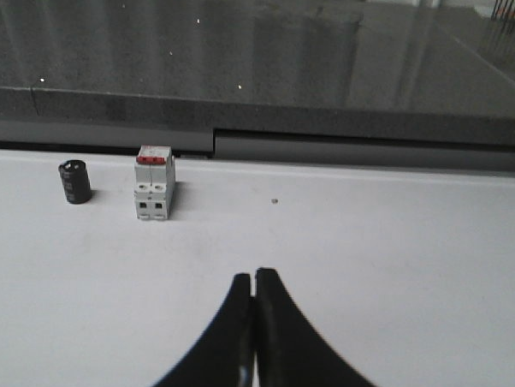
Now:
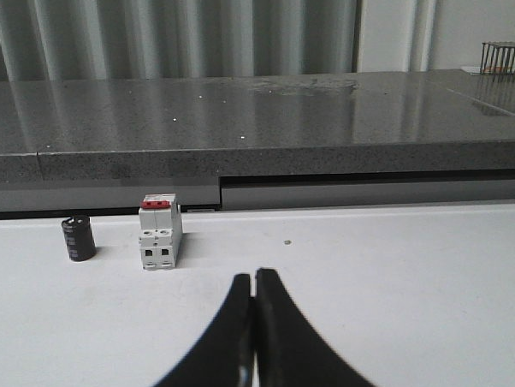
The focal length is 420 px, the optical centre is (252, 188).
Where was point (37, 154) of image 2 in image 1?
[31, 89]
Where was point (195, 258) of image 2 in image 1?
[187, 211]
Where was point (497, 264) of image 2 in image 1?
[462, 240]
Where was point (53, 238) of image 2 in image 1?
[49, 176]
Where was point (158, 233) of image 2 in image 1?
[153, 188]
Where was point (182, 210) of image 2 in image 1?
[176, 155]
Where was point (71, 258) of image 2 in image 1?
[68, 200]
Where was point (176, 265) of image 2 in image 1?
[169, 217]
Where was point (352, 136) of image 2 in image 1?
[348, 96]
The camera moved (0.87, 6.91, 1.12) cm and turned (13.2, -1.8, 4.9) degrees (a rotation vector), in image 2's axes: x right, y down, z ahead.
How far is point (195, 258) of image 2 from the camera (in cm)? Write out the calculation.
In image 1: (187, 211)
Lens distortion: small
With the camera's turn undone = (187, 211) rotated by (-13.2, 1.8, -4.9) degrees = (205, 316)
Parallax in y = 316 − 258 = 58 px
Pixels from centre = 316 − 188 = 128 px
Depth = (focal length × move down − pixels from centre × move ahead) ÷ parallax = (420 × 6.91 − 128 × 1.12) ÷ 58 = (2902.2 − 143.36) ÷ 58 = 2758.84 ÷ 58 = 47.6 cm
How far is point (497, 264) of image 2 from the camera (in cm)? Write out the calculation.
In image 1: (462, 240)
Lens distortion: small
With the camera's turn undone = (462, 240) rotated by (-13.2, 1.8, -4.9) degrees = (499, 324)
Parallax in y = 324 − 264 = 60 px
Pixels from centre = 324 − 188 = 136 px
Depth = (focal length × move down − pixels from centre × move ahead) ÷ parallax = (420 × 6.91 − 136 × 1.12) ÷ 60 = (2902.2 − 152.32) ÷ 60 = 2749.88 ÷ 60 = 45.8 cm
